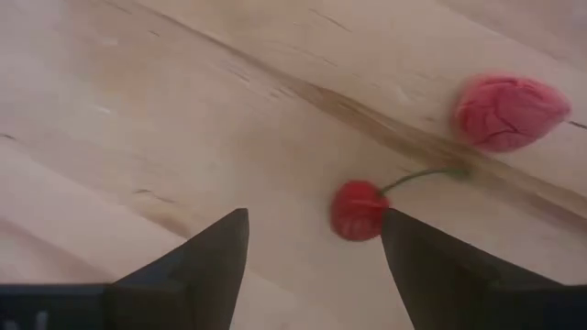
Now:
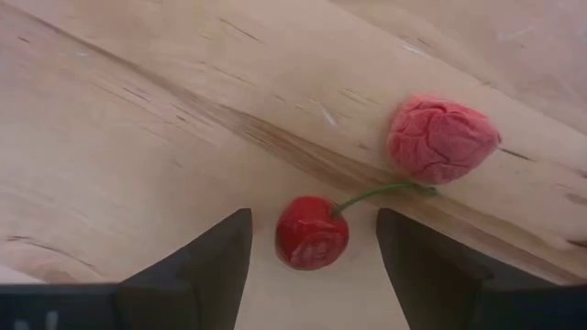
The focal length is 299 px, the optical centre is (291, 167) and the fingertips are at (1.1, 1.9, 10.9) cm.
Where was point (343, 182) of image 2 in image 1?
[410, 151]
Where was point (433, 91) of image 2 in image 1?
[506, 67]
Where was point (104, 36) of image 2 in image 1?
[217, 27]
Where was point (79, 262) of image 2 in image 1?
[187, 212]
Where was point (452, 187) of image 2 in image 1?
[516, 155]
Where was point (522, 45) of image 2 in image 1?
out of view
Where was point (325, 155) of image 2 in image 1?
[395, 126]
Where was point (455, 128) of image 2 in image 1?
[525, 100]
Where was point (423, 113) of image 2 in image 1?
[494, 87]
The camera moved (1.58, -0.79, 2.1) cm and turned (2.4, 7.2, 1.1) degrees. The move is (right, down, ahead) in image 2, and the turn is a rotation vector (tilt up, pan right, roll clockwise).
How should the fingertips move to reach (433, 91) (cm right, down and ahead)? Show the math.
In image 1: (506, 67)
Lens distortion: small, but the parallax is too slight for a reliable depth
Depth ≈ 10.6 cm
Right of the camera = (x − centre x) × depth ÷ focal length = (433 − 291) × 10.6 ÷ 299 = 5.0 cm
Down from the camera = (y − centre y) × depth ÷ focal length = (91 − 167) × 10.6 ÷ 299 = -2.7 cm
Offset = (right, down, depth) − fingertips = (5.0, -2.7, 10.6) − (1.1, 1.9, 10.9) = (3.9, -4.6, -0.3) cm
If I closed now, would that point be between the fingertips? no
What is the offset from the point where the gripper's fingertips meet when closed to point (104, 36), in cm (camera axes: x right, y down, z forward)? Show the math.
In image 1: (217, 27)
Lens distortion: small
Without the rotation = (217, 27) rotated by (-2.4, -7.2, -1.1) degrees = (175, 39)
Shift in x = 175 − 104 = 71 px
Pixels from centre = 175 − 291 = -116 px
Depth = (focal length × move right − pixels from centre × move ahead) ÷ shift = (299 × 1.58 − (-116) × 2.1) ÷ 71 = (472.42 − (-243.6)) ÷ 71 = 716.02 ÷ 71 = 10.1 cm
Right of the camera = (x − centre x) × depth ÷ focal length = (104 − 291) × 10.1 ÷ 299 = -6.3 cm
Down from the camera = (y − centre y) × depth ÷ focal length = (36 − 167) × 10.1 ÷ 299 = -4.4 cm
Offset = (right, down, depth) − fingertips = (-6.3, -4.4, 10.1) − (1.1, 1.9, 10.9) = (-7.4, -6.3, -0.8) cm
If I closed now, would that point be between the fingertips? no
